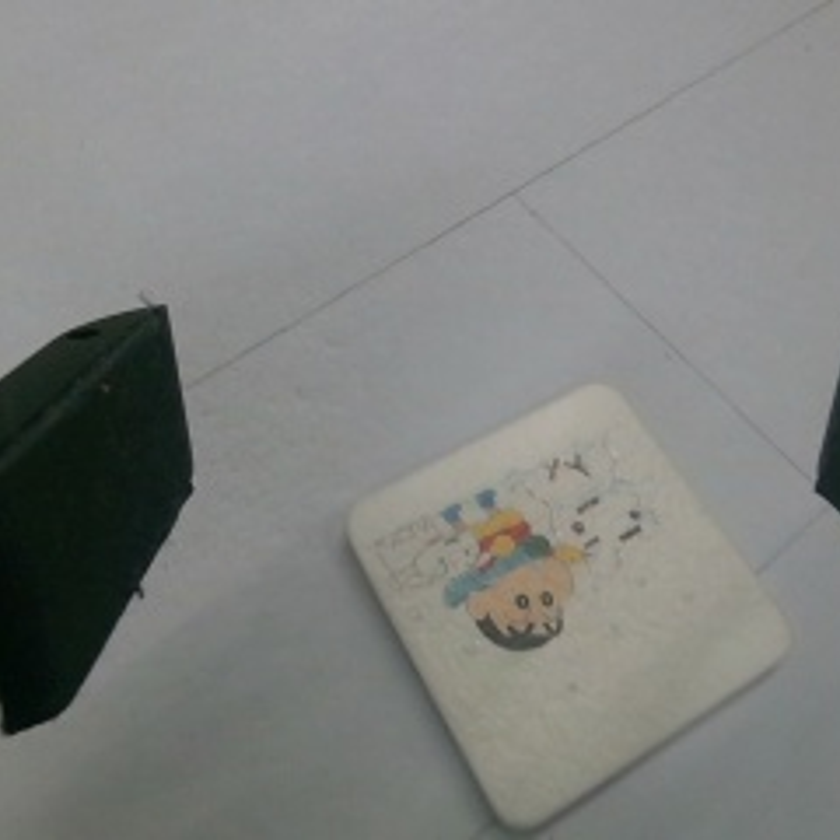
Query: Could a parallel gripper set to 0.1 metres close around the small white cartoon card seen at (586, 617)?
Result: Yes.
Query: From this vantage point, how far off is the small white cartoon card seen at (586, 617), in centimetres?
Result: About 12.8 centimetres.
